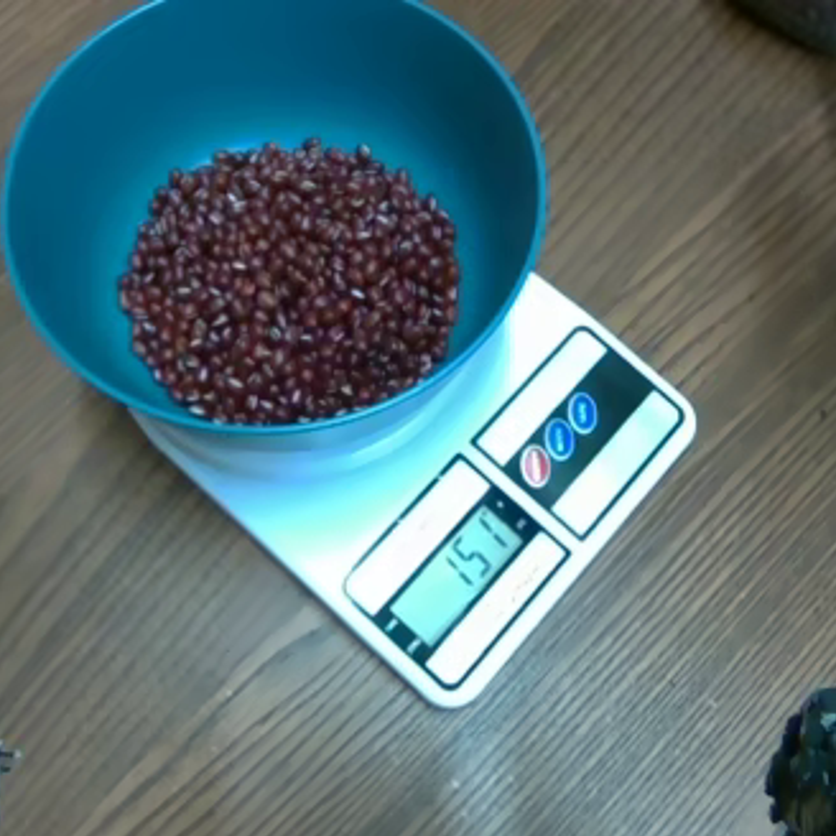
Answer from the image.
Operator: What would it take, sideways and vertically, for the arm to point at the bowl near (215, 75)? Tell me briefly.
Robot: Go 2.7 inches left and 2.6 inches up.
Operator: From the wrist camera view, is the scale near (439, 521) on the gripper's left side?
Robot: no
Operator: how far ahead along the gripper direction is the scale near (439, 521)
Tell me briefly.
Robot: It's 7.6 inches.
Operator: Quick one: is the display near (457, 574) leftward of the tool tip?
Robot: no
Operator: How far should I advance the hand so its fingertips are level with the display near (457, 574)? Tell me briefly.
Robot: 7.1 inches ahead.
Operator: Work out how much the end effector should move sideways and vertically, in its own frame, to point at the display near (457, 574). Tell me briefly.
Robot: Move the gripper 0.8 inches right and 3.8 inches down.
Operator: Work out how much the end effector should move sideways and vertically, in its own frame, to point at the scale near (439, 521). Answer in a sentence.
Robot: It's 0.5 inches right and 3.2 inches down in the gripper's frame.
